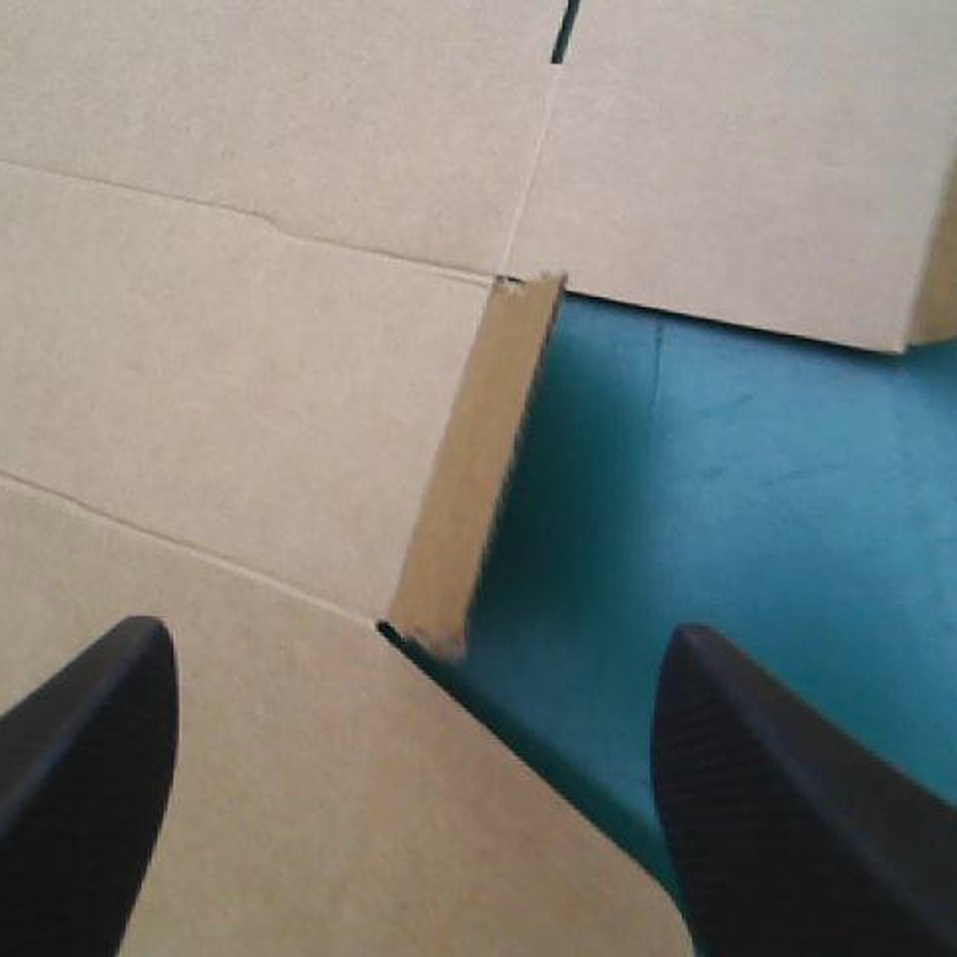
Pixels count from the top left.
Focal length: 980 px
* **the board located at (168, 357) left/right of gripper:** left
